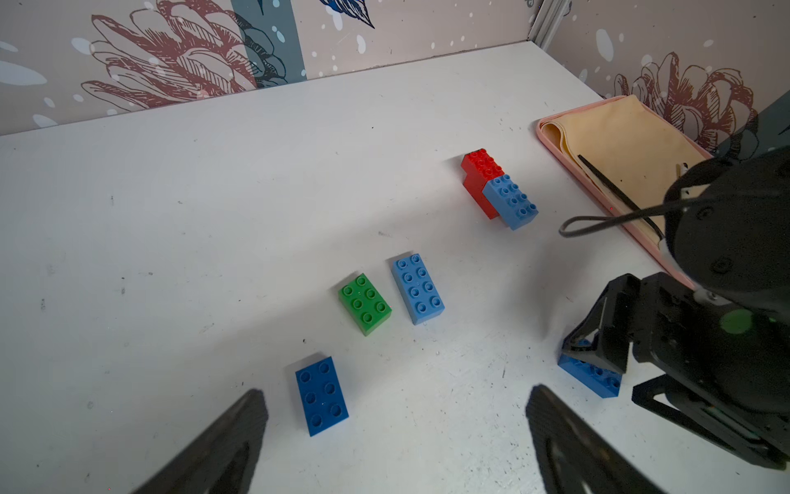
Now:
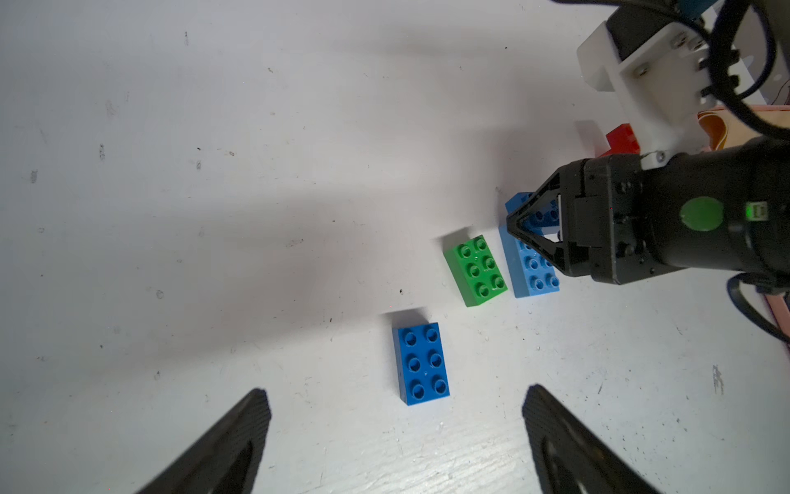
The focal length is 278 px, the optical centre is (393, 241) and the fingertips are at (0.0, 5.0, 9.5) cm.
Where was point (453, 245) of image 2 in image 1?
[340, 288]
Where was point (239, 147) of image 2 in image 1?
[156, 266]
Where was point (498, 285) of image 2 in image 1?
[380, 310]
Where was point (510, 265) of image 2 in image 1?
[402, 295]
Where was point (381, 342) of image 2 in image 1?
[289, 389]
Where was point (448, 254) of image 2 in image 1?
[340, 298]
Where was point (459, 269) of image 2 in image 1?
[349, 307]
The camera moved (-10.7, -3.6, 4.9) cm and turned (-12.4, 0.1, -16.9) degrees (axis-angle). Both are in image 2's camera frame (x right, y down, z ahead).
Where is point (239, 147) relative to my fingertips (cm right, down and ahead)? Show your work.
Same point in image 1: (156, 266)
Lens distortion: small
With the camera's turn undone = (156, 266) rotated by (12.4, -0.1, 16.9) degrees = (160, 134)
Shift in x = 160 - 239 = -79 px
Pixels from centre = 160 - 393 = -233 px
Depth = (focal length * move right - pixels from centre * move ahead) / shift = (278 * (-10.7) - (-233) * 4.9) / (-79) = (-2974.6 - (-1141.7)) / (-79) = -1832.9 / (-79) = 23.2 cm
Right of the camera: about -12.9 cm
Down from the camera: about -7.4 cm
From the fingertips = (right, down, depth) - fingertips = (-12.9, -7.4, 23.2) - (0.0, 5.0, 9.5) = (-12.9, -12.4, 13.7) cm
Between the fingers? no
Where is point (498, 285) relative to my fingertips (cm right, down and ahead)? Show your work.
Same point in image 1: (380, 310)
Lens distortion: small
With the camera's turn undone = (380, 310) rotated by (12.4, -0.1, 16.9) degrees = (370, 243)
Shift in x = 370 - 498 = -128 px
Pixels from centre = 370 - 393 = -23 px
Depth = (focal length * move right - pixels from centre * move ahead) / shift = (278 * (-10.7) - (-23) * 4.9) / (-128) = (-2974.6 - (-112.7)) / (-128) = -2861.9 / (-128) = 22.4 cm
Right of the camera: about 8.4 cm
Down from the camera: about 3.3 cm
From the fingertips = (right, down, depth) - fingertips = (8.4, 3.3, 22.4) - (0.0, 5.0, 9.5) = (8.4, -1.7, 12.9) cm
Between the fingers? no
